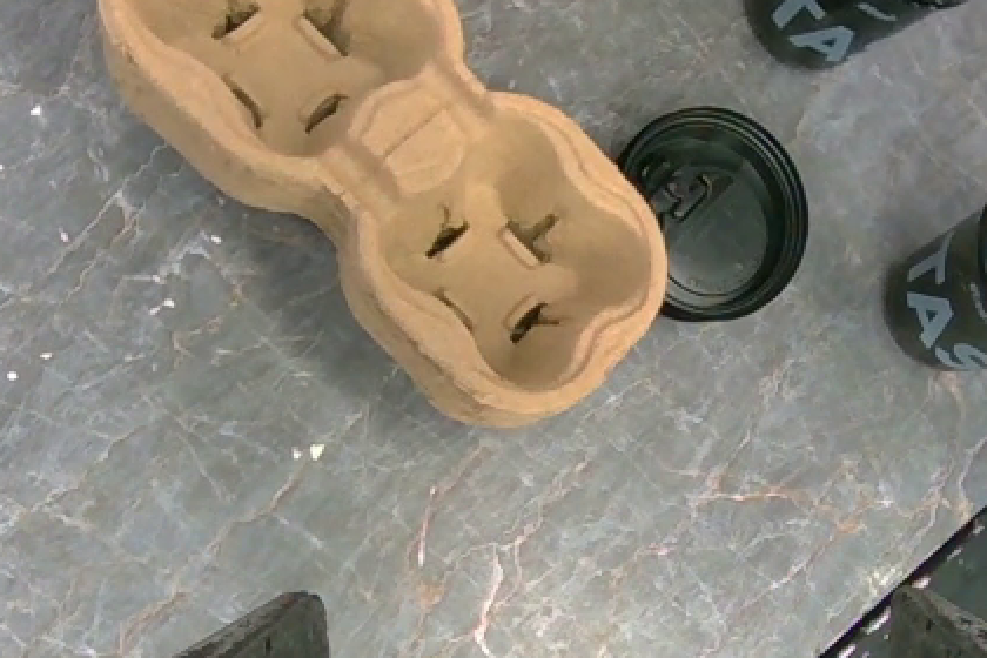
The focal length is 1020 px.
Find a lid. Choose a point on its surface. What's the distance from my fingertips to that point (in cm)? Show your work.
Where the fingertips would meet: at (602, 607), depth ~ 14.9 cm
Lid: at (706, 160), depth ~ 45.3 cm
Forward = object depth - fingertip depth = 45.3 - 14.9 = 30.4 cm
Right of the fingertips ~ 4.2 cm
Down from the fingertips ~ -16.1 cm
Straight-line distance = sqrt(forward**2 + right**2 + down**2) = sqrt(30.4**2 + 4.2**2 + (-16.1)**2) = 34.7 cm
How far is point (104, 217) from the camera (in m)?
0.384
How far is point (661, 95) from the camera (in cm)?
48.1
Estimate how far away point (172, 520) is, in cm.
38.5
